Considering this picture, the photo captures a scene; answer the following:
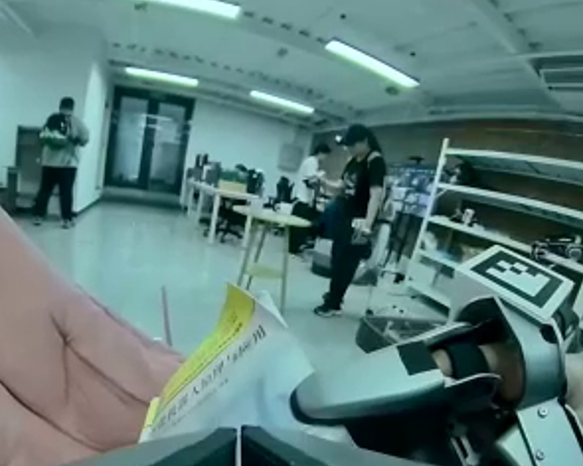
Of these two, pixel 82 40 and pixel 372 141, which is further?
pixel 82 40

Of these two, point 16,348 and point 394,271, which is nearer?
point 16,348

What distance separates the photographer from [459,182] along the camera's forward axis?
3.54 metres

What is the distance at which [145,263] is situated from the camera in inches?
106.06

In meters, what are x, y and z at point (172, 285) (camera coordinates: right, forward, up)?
(-0.983, 2.334, -0.427)

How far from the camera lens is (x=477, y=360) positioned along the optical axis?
150 mm

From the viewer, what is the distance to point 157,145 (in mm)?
5330

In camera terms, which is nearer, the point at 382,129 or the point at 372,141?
the point at 372,141

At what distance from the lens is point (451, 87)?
412.9cm

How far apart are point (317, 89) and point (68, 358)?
6.10m

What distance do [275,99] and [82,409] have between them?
579.1 cm

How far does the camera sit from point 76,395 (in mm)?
340

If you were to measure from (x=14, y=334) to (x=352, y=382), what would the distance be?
43.8 cm

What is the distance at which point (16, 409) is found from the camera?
262mm

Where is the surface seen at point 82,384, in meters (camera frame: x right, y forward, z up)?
(-0.312, 0.345, -0.224)

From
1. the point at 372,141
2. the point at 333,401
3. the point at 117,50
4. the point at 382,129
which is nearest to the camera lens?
the point at 333,401

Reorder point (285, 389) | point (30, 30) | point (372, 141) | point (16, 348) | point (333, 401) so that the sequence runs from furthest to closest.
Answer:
point (30, 30) > point (372, 141) > point (16, 348) > point (285, 389) > point (333, 401)

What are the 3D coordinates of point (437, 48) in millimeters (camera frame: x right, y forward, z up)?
(1738, 3227, 2165)

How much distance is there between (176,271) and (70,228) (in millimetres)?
1941

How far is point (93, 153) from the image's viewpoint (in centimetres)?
467.1

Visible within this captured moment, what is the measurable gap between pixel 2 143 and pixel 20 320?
4.98m

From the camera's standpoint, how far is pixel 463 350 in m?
0.15

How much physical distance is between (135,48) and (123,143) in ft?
5.72
